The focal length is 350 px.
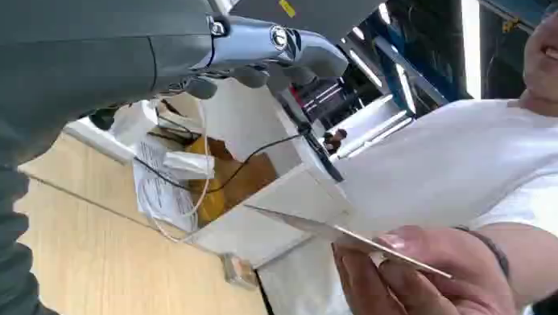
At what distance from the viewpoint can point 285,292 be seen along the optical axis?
71.0 centimetres

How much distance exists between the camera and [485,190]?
0.594 m

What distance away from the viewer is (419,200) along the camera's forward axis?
0.642m

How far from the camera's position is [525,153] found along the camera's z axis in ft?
1.941

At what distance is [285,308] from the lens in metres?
0.698

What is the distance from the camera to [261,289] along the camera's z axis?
2.381 feet

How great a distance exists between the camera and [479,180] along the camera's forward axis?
60.4cm
